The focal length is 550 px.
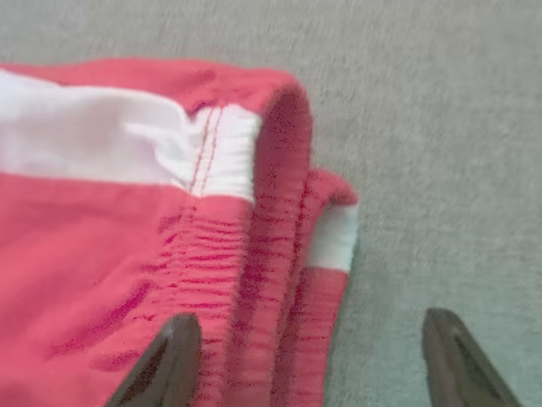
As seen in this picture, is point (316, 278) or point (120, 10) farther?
point (120, 10)

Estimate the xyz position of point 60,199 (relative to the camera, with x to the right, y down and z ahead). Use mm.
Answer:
(-56, -1, 151)

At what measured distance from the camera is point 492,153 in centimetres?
16.7

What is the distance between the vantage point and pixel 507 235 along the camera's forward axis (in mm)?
152

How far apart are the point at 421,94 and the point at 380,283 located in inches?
2.73

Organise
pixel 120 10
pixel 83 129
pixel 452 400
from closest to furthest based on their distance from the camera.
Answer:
pixel 452 400 < pixel 83 129 < pixel 120 10

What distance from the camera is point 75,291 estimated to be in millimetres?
142

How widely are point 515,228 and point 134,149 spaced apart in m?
0.11

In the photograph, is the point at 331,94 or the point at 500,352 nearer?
the point at 500,352

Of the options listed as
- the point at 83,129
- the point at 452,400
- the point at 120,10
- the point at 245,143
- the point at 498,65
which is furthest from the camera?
the point at 120,10

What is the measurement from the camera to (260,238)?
0.422ft

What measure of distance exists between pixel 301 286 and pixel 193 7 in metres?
0.14

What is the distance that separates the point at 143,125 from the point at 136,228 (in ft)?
0.08

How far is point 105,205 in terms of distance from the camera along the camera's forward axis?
14.6 centimetres

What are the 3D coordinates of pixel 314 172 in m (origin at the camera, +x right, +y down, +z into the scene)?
(0.011, -0.008, 0.142)

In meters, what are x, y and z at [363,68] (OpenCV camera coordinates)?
(0.032, -0.045, 0.195)

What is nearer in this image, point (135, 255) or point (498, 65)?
point (135, 255)

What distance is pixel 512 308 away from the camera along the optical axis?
14.1 centimetres

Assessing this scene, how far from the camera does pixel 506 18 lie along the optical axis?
0.20m

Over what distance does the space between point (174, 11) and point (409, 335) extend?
0.16 m

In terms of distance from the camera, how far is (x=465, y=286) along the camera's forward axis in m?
0.15

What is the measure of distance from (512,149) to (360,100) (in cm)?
5.1

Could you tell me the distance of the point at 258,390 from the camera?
0.381ft
